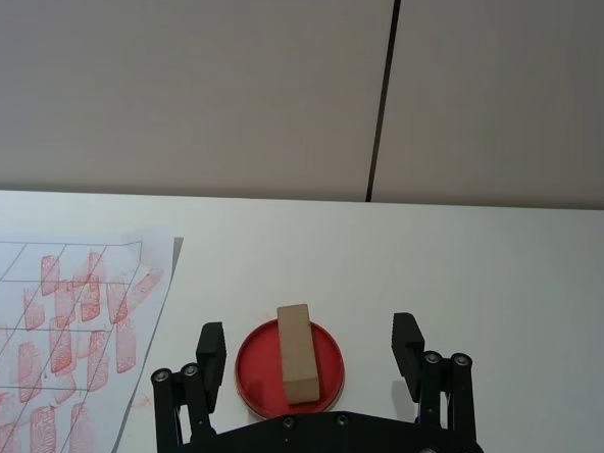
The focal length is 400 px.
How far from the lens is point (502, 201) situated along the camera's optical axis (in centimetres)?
34.7

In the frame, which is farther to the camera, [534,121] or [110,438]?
[534,121]

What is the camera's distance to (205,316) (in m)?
0.273

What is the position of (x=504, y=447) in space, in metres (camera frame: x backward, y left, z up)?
(-0.219, -0.111, -0.121)

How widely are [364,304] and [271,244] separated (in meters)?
0.086

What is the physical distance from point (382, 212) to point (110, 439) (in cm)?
24.6

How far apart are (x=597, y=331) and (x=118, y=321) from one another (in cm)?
32.1

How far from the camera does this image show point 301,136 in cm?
31.2

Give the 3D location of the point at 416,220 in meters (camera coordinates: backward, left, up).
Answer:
(-0.332, -0.094, 0.005)

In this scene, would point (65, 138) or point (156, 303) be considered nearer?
point (156, 303)

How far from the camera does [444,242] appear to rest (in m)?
0.318

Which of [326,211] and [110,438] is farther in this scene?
[326,211]

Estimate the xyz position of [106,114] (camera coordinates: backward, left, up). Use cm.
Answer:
(-30.8, 15.2, 8.7)

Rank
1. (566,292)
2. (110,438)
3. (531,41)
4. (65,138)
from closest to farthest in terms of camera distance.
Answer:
(110,438), (531,41), (566,292), (65,138)

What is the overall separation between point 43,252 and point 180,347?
0.470 ft

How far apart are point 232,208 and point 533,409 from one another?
0.251 metres

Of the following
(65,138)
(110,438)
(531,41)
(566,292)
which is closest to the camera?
(110,438)

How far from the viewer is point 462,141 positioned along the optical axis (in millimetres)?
307

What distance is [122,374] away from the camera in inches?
9.63

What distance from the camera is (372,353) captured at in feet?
0.842

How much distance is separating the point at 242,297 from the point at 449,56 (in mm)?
214

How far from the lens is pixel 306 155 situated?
324mm

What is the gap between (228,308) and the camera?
277 mm
